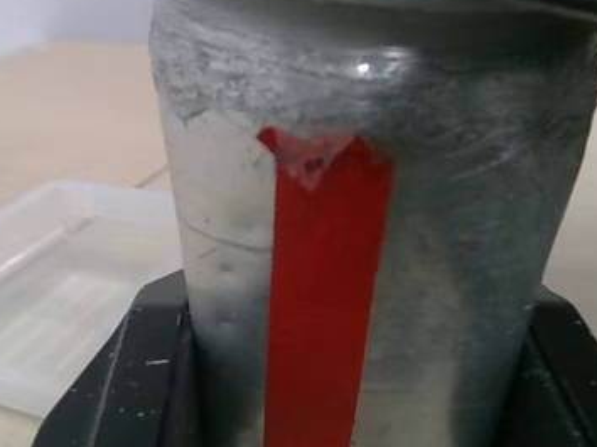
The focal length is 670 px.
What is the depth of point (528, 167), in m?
0.059
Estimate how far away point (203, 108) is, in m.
0.060
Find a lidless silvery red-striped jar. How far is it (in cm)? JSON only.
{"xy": [376, 127], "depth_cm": 5.5}
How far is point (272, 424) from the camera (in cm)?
7.1
